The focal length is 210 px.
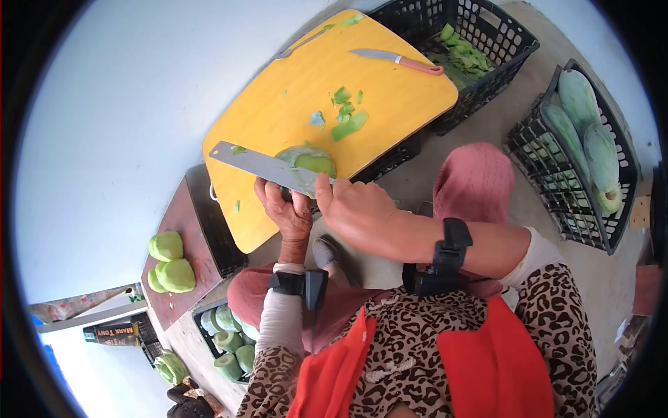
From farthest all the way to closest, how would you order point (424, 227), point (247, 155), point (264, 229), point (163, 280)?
point (163, 280) > point (264, 229) > point (247, 155) > point (424, 227)

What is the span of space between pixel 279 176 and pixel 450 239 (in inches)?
9.74

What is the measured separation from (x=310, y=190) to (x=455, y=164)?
9.02 inches

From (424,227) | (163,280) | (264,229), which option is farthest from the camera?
(163,280)

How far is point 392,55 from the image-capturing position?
34.1cm

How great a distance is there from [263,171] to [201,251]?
47.1 cm

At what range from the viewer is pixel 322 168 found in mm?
353

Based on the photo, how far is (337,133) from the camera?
0.389m

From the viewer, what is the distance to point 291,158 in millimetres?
323

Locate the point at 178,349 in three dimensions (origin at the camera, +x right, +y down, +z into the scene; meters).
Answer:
(-1.781, 1.456, 1.454)

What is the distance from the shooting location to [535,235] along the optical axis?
177mm

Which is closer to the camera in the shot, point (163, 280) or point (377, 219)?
point (377, 219)

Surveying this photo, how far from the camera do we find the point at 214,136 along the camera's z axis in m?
0.523

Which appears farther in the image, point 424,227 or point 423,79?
point 423,79

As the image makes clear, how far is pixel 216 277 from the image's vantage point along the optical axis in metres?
0.558

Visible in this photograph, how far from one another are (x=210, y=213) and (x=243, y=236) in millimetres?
474

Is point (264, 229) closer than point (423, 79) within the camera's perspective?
No

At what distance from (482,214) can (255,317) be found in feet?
1.381

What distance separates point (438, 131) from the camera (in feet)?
1.937

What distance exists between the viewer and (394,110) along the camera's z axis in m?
0.351

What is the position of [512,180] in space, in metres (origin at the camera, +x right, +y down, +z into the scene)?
(0.278, -0.057, 0.264)

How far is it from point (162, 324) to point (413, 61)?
1640 mm

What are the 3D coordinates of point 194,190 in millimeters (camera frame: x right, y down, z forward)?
(-555, -93, 661)
